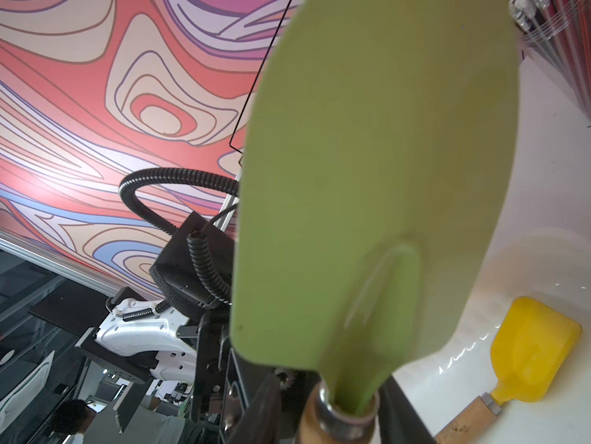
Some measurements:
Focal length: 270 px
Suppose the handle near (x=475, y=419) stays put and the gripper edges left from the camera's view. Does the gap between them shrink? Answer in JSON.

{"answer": "no"}

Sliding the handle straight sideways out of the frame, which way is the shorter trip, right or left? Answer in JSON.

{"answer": "right"}

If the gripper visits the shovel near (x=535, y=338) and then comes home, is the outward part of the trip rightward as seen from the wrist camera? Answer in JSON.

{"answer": "yes"}

